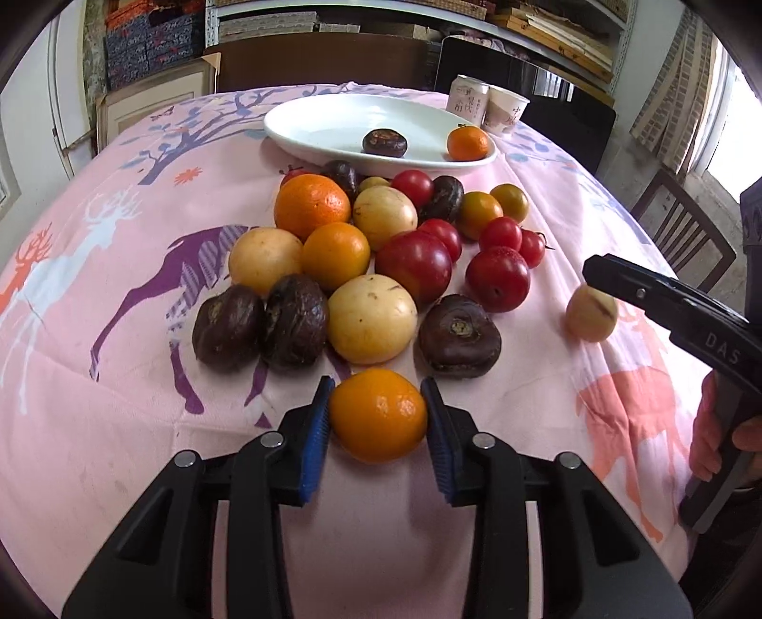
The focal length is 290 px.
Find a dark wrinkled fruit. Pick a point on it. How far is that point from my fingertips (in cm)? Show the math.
Where the fingertips would meet: at (375, 390), depth: about 13.1 cm
Dark wrinkled fruit: at (458, 340), depth: about 13.1 cm
Forward = object depth - fingertip depth = 13.1 - 13.1 = 0.0 cm
Right of the fingertips: about 3.8 cm
Down from the fingertips: about -2.2 cm
Straight-line distance = sqrt(forward^2 + right^2 + down^2) = sqrt(0.0^2 + 3.8^2 + (-2.2)^2) = 4.4 cm
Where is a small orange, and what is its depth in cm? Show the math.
Position in the image: (376, 411)
Edges: (338, 438), (419, 392)
Span in the image = sqrt((419 - 338)^2 + (438 - 392)^2) = 93 px
True span: about 3.3 cm
Distance = focal length * true span / span in the image = 290 * 3.3 / 93 = 10.3 cm
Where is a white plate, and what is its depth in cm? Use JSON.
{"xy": [318, 130], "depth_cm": 29.2}
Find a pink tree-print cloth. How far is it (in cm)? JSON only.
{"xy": [162, 239], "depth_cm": 17.2}
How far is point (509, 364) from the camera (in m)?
0.147
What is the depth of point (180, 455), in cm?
6.3
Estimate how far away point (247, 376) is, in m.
0.128
